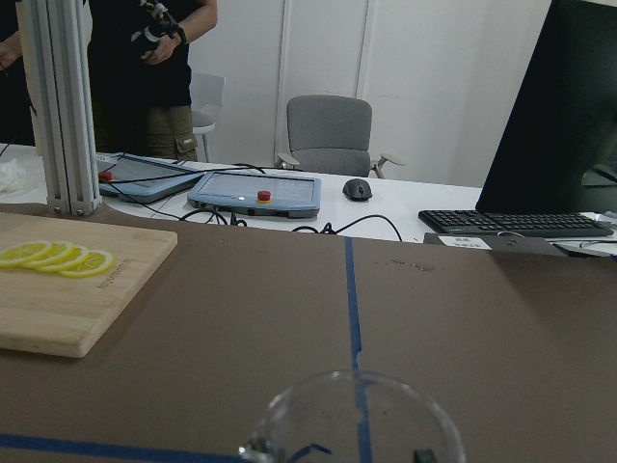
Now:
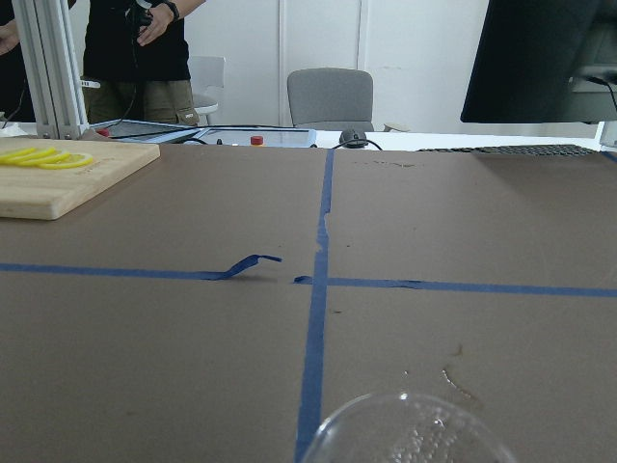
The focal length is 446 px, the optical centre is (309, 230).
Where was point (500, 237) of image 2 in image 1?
[533, 399]
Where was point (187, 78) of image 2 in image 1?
[188, 103]
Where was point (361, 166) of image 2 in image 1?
[381, 268]
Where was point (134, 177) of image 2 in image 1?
[155, 282]
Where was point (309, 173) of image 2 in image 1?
[332, 278]
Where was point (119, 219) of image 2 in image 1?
[148, 357]
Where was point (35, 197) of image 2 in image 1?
[61, 332]
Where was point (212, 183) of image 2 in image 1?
[236, 295]
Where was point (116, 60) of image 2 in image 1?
[117, 83]
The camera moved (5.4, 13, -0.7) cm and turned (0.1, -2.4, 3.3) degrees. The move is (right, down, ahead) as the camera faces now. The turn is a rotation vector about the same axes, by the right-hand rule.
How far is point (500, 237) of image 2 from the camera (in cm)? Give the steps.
In image 1: (533, 399)
Lens distortion: small
Corrected for the turn = (533, 399) rotated by (-0.1, 2.4, -3.3) degrees = (567, 390)
Shift in y = 390 - 237 = 153 px
Pixels from centre = 390 - 230 = 160 px
Depth = (focal length × move down - pixels from centre × move ahead) / shift = (446 × 13 - 160 × (-0.7)) / 153 = (5798 - (-112)) / 153 = 5910 / 153 = 38.6 cm
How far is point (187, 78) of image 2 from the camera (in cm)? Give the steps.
In image 1: (188, 103)
Lens distortion: small
Corrected for the turn = (188, 103) rotated by (-0.1, 2.4, -3.3) degrees = (201, 112)
Shift in y = 112 - 78 = 34 px
Pixels from centre = 112 - 230 = -118 px
Depth = (focal length × move down - pixels from centre × move ahead) / shift = (446 × 13 - (-118) × (-0.7)) / 34 = (5798 - 82.6) / 34 = 5715.4 / 34 = 168.1 cm
